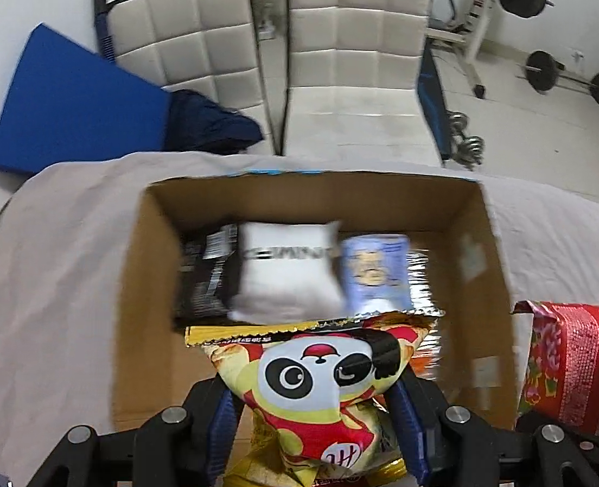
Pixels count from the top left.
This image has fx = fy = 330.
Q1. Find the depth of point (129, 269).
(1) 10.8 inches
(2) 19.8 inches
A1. 1

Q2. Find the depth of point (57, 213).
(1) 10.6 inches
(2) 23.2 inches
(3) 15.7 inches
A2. 3

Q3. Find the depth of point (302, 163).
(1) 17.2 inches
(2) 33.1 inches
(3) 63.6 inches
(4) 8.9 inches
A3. 1

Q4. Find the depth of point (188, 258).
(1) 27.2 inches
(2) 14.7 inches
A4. 2

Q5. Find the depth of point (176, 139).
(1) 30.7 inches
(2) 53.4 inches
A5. 1

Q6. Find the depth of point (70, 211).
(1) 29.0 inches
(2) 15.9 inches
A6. 2

